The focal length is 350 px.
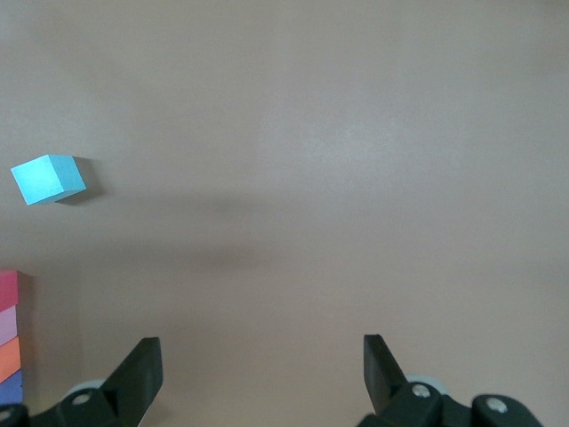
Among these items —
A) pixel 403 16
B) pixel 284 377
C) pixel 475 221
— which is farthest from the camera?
pixel 284 377

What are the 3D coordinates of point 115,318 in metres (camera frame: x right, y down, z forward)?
(-0.300, 0.182, 0.598)

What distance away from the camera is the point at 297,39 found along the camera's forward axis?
538 mm

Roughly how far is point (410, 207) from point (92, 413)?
0.546 m

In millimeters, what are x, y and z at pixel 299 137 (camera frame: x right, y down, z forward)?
(20, -125, 557)

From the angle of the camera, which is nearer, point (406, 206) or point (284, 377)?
point (406, 206)

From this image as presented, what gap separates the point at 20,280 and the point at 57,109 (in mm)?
300

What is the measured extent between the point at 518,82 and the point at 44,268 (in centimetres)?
84.5

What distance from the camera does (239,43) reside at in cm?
53.9

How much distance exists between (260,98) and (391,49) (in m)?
0.220

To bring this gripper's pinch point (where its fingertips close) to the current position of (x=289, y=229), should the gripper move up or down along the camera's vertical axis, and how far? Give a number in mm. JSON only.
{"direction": "up", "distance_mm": 36}

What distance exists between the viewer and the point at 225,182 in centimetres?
56.7

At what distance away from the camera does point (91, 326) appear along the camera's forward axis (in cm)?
59.9

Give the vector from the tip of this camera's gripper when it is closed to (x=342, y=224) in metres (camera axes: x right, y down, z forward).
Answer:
(0.105, -0.044, 0.412)

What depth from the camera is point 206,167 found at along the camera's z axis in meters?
0.564

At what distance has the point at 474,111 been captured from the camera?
21.70 inches

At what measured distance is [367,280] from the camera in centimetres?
58.8

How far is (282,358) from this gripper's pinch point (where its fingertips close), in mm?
483

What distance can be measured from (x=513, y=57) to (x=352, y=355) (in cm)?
55.8

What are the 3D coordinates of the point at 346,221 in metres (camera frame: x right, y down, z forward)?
(0.100, 0.012, 0.575)

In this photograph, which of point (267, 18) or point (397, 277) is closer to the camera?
point (267, 18)

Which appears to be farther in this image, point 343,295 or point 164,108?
point 343,295

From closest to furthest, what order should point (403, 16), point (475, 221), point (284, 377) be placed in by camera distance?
point (403, 16), point (475, 221), point (284, 377)

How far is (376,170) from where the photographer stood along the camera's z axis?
56.4 centimetres

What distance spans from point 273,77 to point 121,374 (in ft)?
1.670

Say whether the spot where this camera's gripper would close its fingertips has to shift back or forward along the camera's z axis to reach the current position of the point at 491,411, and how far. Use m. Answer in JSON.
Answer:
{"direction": "back", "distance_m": 0.070}

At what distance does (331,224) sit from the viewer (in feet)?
1.889
